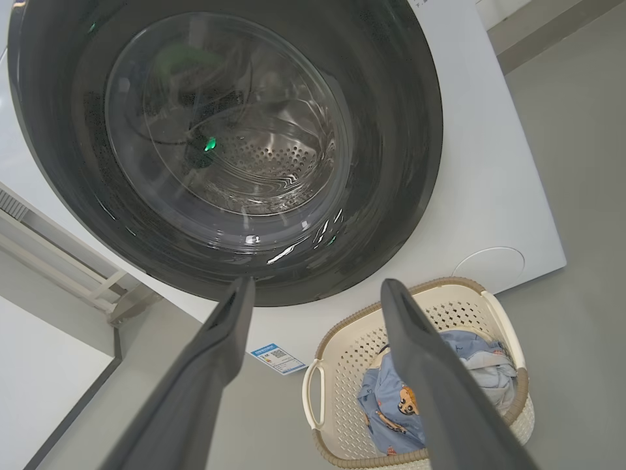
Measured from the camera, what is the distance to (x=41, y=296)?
144.4 centimetres

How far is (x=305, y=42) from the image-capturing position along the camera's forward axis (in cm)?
29.5

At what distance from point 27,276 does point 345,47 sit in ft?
6.177

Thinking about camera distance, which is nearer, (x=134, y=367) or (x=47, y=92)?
(x=47, y=92)

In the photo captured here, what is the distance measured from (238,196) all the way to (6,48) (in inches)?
11.86

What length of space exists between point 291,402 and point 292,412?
0.023 meters

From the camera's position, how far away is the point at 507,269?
49.2cm

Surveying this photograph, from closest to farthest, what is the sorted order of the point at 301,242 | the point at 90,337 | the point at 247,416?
the point at 301,242, the point at 247,416, the point at 90,337

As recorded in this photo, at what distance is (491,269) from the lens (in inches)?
19.50

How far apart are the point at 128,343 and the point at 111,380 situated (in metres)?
0.172

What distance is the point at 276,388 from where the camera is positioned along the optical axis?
2.379 feet

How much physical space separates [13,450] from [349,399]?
1.810 meters

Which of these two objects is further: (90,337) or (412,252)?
(90,337)

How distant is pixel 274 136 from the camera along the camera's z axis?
428 mm

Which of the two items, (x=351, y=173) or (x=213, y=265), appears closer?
(x=351, y=173)

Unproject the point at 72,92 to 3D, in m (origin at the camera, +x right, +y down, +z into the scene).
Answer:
(-0.257, -0.152, 0.334)

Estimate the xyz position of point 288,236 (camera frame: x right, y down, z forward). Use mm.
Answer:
(-36, 3, 472)

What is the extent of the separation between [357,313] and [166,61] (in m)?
0.443

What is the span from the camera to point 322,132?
0.408 metres

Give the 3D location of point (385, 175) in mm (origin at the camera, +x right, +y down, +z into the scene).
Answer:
(80, -65, 360)

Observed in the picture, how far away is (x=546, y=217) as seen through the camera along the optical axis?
0.432m

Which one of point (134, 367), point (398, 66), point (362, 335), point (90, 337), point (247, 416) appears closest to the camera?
point (398, 66)

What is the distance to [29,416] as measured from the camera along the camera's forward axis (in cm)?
142.8
